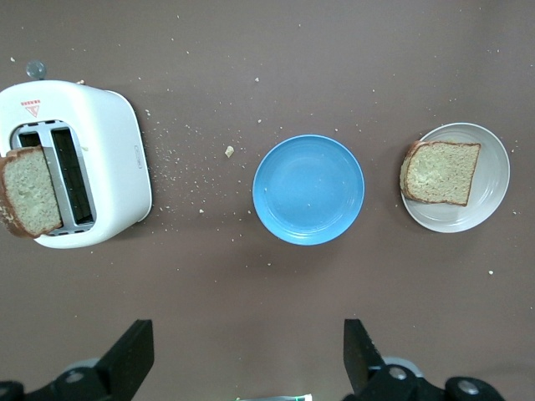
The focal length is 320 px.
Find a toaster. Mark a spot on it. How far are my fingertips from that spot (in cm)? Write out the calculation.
Where the fingertips would meet: at (250, 326), depth ≈ 16.4 cm
Toaster: at (84, 125), depth ≈ 41.0 cm
Ahead = object depth - fingertip depth = 41.0 - 16.4 = 24.6 cm
Right of the fingertips ≈ -22.6 cm
Down from the fingertips ≈ -16.2 cm
Total distance = √(ahead² + right² + down²) = √(24.6² + (-22.6)² + (-16.2)²) = 37.1 cm
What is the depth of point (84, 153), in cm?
41.4
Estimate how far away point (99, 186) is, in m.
0.426
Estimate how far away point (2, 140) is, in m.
0.410
